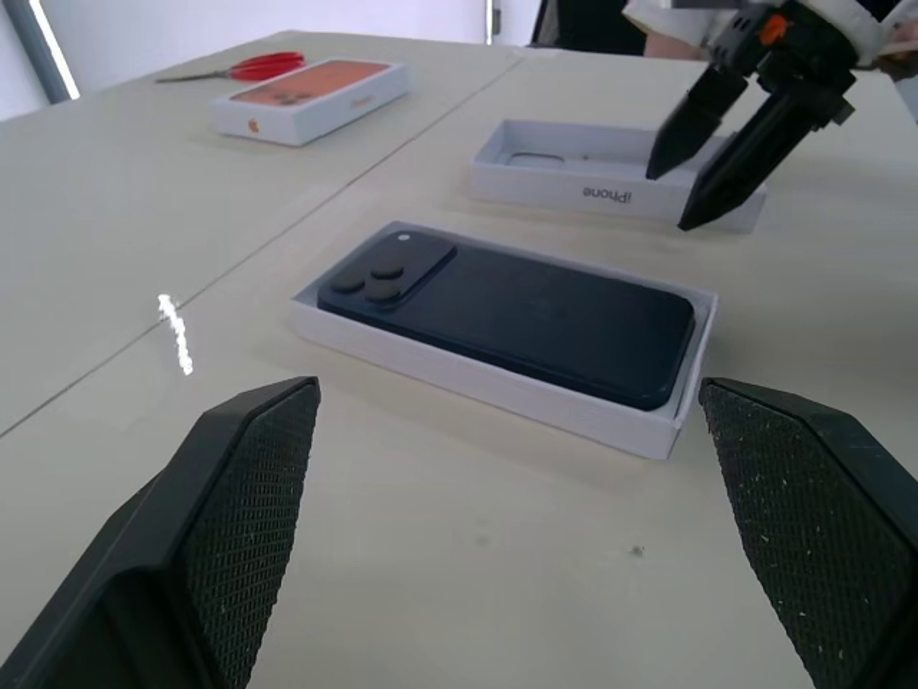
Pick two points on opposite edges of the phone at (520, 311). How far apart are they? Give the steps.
Real span ≈ 16.0 cm
Opposite edges: (344, 262), (682, 358)
Span in the image = √((682 - 344)² + (358 - 262)²) = 351 px
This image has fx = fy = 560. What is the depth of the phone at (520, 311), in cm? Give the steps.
Distance from the camera = focal length × real span / span in the image = 560 × 16.0 / 351 = 25.5 cm
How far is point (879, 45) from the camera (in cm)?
23.1
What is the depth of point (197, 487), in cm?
6.3
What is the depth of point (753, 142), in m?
0.259
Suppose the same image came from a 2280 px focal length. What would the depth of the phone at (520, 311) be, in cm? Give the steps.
Distance from the camera = focal length × real span / span in the image = 2280 × 16.0 / 351 = 103.9 cm
